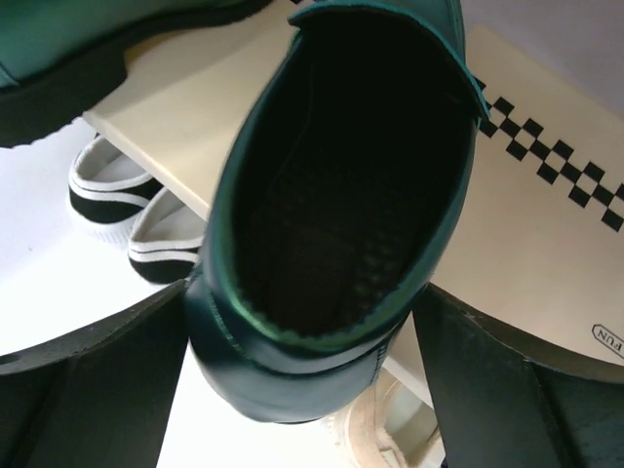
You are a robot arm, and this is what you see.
**If the shoe located at (61, 48) and the white sneaker located at (386, 429) traded places, would the shoe located at (61, 48) end up to the left or right of the white sneaker located at (386, 429)?**
right

**A horizontal line sweeps up the photo from the bottom edge. Which of the white sneaker located at (386, 429) or the shoe located at (61, 48) does it touch first?**
the white sneaker

**Counting pixel columns from the left edge, does the shoe located at (61, 48) come before the middle column?**
yes

**If a radar at the camera scanned the scene, which of the shoe located at (61, 48) or the white sneaker located at (386, 429) would give the shorter echo delay?**
the shoe

**If you swept your eyes up from the bottom edge of the picture, which of the white sneaker located at (386, 429) or the shoe located at (61, 48) would you come to first?**
the white sneaker

